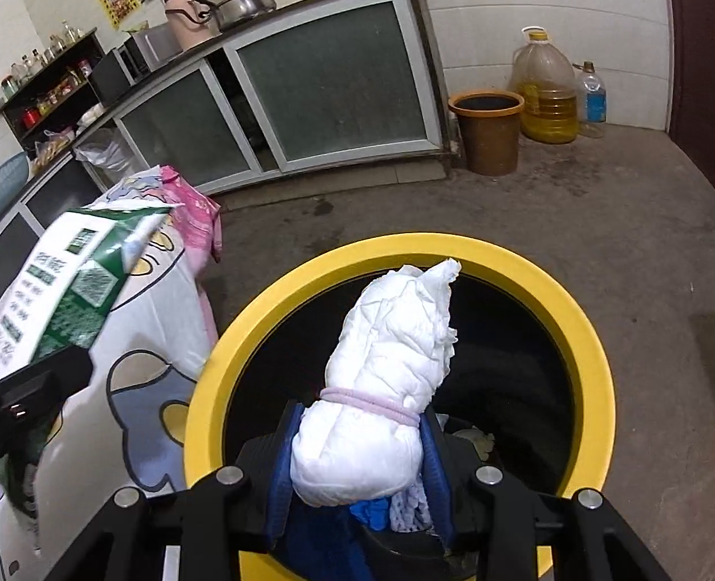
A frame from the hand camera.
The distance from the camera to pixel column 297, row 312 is 28.3cm.
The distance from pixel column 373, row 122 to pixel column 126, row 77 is 121.9cm.
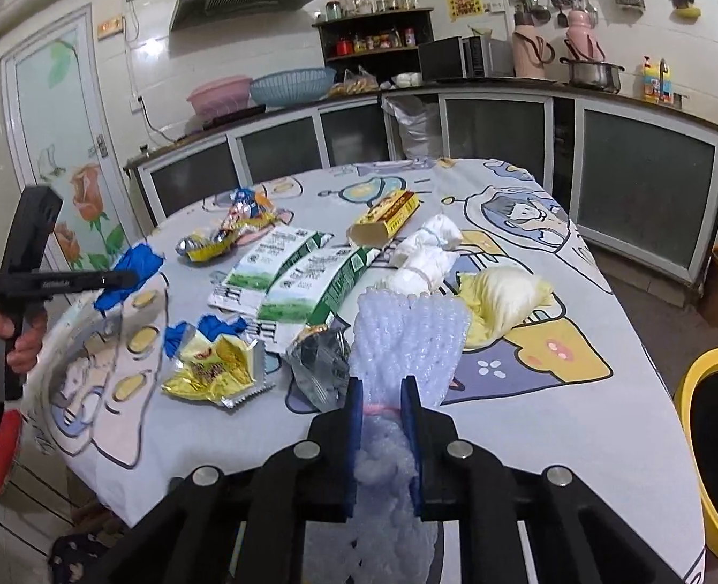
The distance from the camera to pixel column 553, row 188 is 118.4cm.
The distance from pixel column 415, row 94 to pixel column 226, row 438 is 180.2cm.
